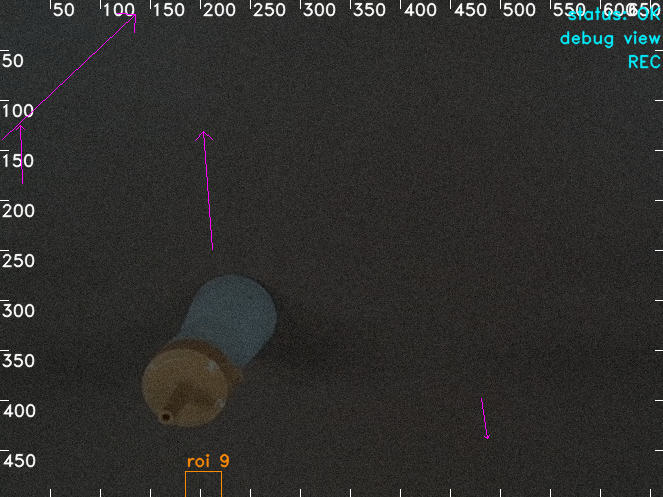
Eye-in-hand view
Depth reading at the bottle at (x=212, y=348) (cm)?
42.5
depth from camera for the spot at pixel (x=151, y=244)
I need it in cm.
56.6
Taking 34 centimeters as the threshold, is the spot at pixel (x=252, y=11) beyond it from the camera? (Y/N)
Y
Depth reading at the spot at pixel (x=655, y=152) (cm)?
51.0
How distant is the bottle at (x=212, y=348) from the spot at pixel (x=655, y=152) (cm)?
37.2
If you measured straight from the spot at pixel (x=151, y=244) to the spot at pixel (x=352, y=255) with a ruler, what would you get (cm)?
16.6
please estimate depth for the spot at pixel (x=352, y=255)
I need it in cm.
55.1
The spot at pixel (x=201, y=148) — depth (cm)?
54.6
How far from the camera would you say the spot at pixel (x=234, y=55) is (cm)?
52.8
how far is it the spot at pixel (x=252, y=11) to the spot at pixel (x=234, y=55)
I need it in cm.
3.5
